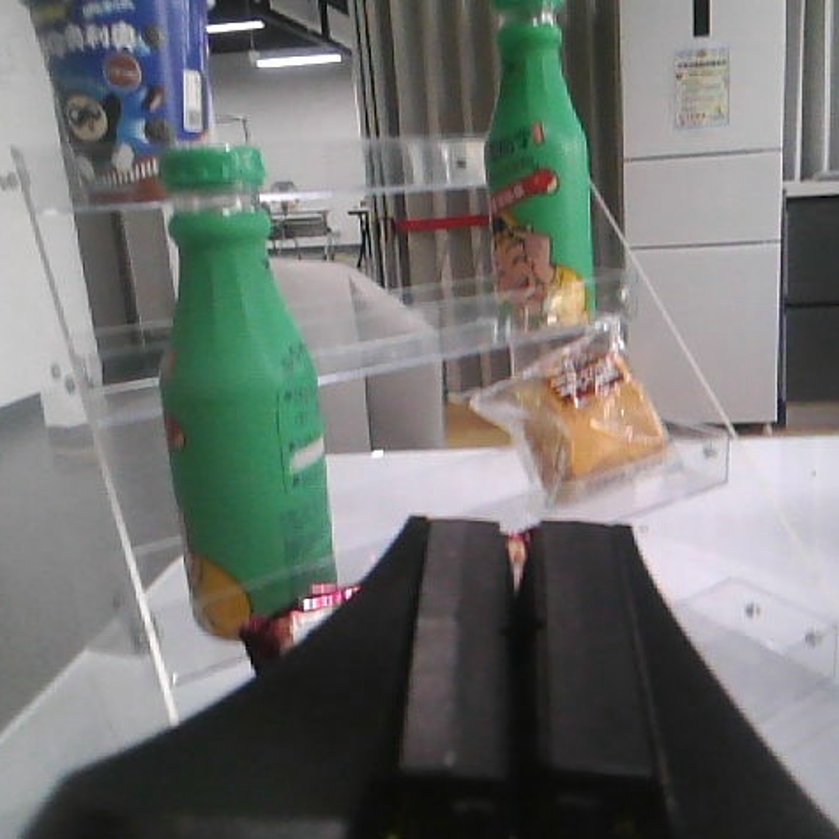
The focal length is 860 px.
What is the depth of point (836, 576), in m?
0.62
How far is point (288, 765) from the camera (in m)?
0.07
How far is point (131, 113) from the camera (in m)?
0.45
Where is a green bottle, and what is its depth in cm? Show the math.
Pixel: (239, 384)
Edges: (161, 398), (315, 378)
Size in pixels = sqrt((315 - 161)^2 + (398 - 378)^2) = 155 px
Physical size: about 6.4 cm
Distance from the camera = focal length * physical size / size in pixels = 860 * 6.4 / 155 = 35.5 cm
